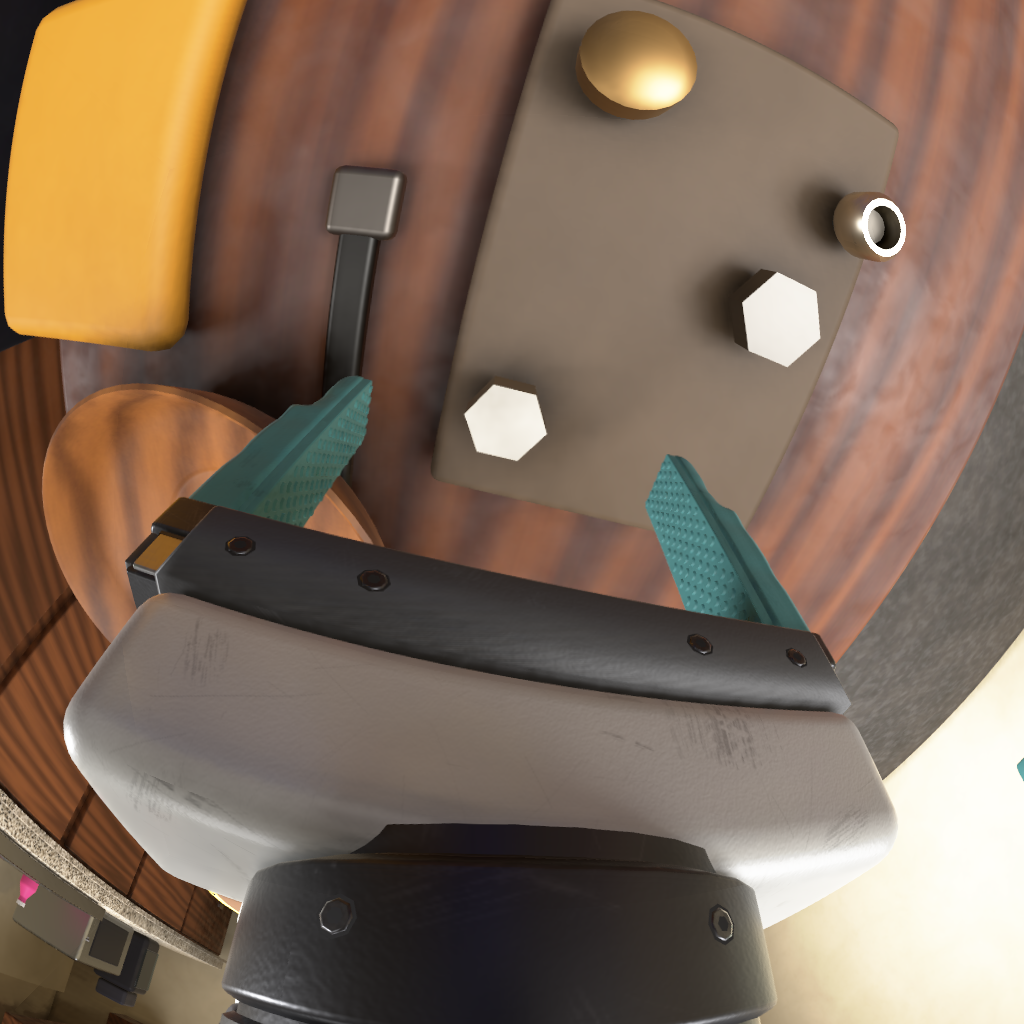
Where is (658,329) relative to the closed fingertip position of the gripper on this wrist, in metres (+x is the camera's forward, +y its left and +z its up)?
(0.028, -0.065, 0.057)

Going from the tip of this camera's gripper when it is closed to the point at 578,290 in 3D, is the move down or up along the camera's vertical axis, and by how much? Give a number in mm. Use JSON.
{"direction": "up", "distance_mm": 71}

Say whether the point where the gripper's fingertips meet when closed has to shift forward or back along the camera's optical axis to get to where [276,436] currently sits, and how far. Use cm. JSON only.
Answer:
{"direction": "back", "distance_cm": 6.6}

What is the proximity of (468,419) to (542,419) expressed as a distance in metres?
0.031

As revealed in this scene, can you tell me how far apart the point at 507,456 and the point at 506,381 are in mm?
33

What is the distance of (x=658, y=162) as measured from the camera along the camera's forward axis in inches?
6.80

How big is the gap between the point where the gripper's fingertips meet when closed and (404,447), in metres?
0.107

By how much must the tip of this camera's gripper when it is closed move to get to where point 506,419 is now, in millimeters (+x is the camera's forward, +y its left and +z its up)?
(27, 4, 14)

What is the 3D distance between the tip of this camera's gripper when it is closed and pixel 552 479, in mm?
71

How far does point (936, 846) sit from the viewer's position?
1480 millimetres

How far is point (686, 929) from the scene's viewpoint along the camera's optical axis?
2.9 centimetres

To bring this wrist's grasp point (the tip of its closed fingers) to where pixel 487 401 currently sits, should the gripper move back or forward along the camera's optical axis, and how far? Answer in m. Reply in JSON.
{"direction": "forward", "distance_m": 0.023}

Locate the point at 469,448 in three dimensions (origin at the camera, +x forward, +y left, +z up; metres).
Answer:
(0.245, 0.021, 0.031)

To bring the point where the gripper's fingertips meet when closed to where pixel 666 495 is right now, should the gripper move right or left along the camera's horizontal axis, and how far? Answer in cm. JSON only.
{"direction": "right", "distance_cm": 5.4}

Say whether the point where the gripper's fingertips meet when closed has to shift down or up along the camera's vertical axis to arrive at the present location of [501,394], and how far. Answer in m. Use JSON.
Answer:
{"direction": "up", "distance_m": 0.024}

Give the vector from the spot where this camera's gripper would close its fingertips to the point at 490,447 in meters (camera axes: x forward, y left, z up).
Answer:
(0.034, 0.011, 0.003)

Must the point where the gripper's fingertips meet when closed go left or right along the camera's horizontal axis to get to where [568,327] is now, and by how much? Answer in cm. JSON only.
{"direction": "right", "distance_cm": 2.4}

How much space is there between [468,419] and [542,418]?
0.031 m

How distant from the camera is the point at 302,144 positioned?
0.187 metres

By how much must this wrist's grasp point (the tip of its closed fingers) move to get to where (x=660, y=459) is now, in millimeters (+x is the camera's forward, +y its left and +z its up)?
(61, -73, 1)
